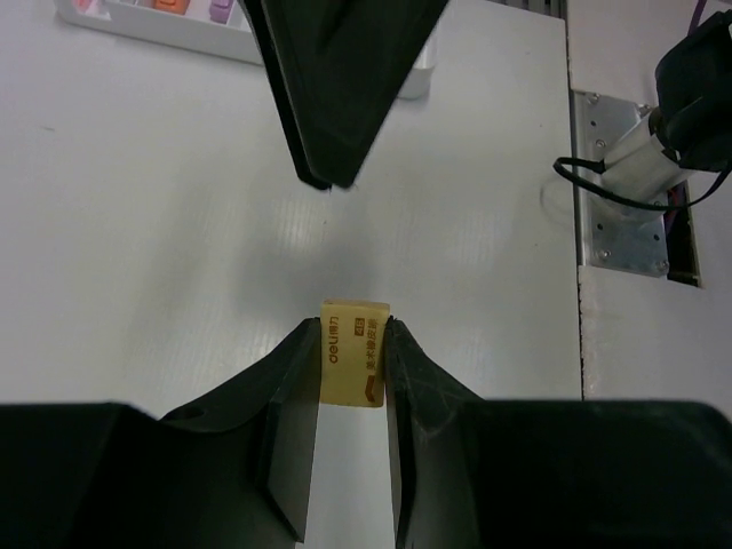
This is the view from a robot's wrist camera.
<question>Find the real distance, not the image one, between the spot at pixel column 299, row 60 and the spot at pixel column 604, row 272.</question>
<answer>38.7 cm.</answer>
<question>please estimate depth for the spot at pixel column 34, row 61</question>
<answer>39.2 cm.</answer>
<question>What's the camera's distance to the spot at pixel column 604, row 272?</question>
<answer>41.6 cm.</answer>
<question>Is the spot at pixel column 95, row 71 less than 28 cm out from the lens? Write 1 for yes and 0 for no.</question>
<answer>0</answer>
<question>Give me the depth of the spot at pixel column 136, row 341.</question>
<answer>33.4 cm.</answer>
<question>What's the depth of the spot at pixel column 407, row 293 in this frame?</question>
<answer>38.2 cm.</answer>
